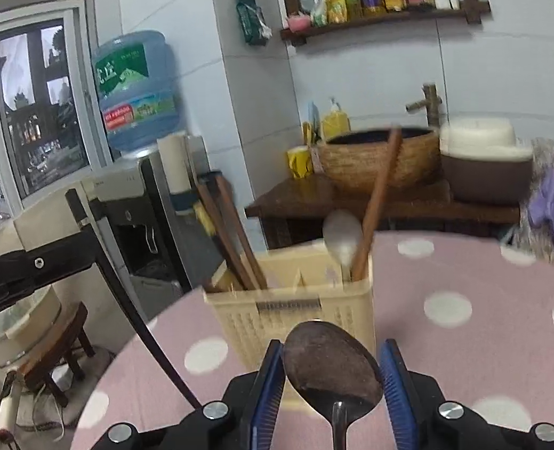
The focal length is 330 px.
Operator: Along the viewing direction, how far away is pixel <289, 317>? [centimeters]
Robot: 25.5 centimeters
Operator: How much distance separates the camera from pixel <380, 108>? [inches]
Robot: 44.4 inches
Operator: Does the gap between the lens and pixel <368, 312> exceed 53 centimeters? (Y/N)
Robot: N
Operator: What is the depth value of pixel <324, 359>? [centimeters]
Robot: 11.8 centimeters
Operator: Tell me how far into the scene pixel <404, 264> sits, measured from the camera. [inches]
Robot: 20.2 inches
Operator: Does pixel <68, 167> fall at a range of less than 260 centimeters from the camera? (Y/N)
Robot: Y
